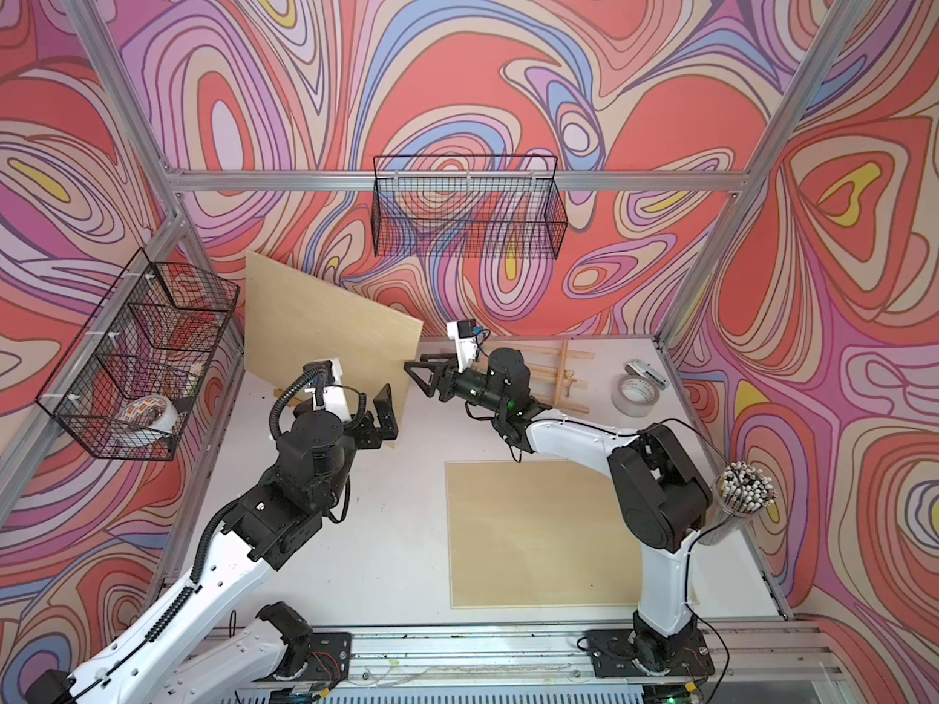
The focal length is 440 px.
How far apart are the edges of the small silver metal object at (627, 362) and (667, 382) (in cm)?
10.3
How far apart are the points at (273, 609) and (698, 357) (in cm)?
109.1
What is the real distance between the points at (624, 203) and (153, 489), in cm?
114.6
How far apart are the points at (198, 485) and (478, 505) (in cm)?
61.8
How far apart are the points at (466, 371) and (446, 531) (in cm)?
33.3
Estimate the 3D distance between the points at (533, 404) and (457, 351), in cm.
16.0
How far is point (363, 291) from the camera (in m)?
1.152
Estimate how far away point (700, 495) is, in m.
0.536
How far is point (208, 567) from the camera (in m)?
0.453
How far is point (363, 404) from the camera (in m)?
0.559
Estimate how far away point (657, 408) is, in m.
1.068
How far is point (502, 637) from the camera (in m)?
0.782
